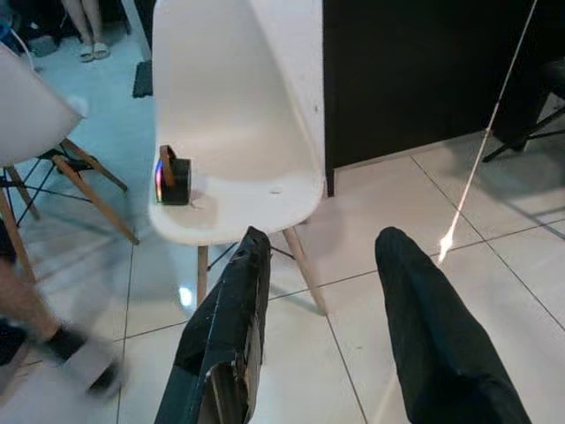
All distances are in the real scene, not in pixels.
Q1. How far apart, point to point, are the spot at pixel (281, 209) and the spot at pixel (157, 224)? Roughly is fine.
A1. approximately 26 cm

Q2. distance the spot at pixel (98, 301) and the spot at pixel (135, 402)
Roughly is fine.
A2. approximately 33 cm

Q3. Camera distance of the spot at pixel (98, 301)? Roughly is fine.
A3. approximately 105 cm

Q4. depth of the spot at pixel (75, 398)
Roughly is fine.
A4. approximately 87 cm

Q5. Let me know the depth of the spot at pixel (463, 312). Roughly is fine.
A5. approximately 7 cm

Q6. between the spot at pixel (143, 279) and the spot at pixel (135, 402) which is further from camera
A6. the spot at pixel (143, 279)

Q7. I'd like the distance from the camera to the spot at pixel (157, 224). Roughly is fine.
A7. approximately 74 cm

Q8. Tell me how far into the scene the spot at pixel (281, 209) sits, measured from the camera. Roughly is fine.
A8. approximately 75 cm

